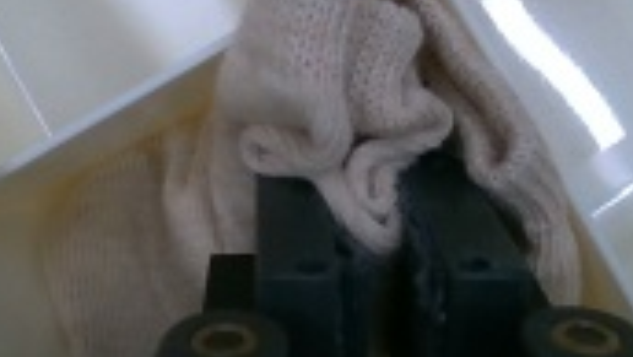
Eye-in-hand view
Check whether the distance from the camera to the spot at pixel [134, 237] is below 55 mm. Return a boolean.
false
Next, the distance between the spot at pixel [123, 34] and the spot at pixel [189, 12]. Measure in mm.
12
How far off is the spot at pixel [609, 152] from the spot at pixel [465, 340]? Measure in mm.
78
Depth to the spot at pixel [583, 163], please. Measure in mm.
140
Is the spot at pixel [465, 340] or is the spot at pixel [123, 34] the farther one from the camera?
spot at pixel [123, 34]
How far does the camera sit from the spot at pixel [189, 12]? Measure in mm.
135
Camera-to-spot at pixel [583, 108] range? Measure in mm.
140
distance camera the spot at pixel [609, 152]
Measure in mm.
140
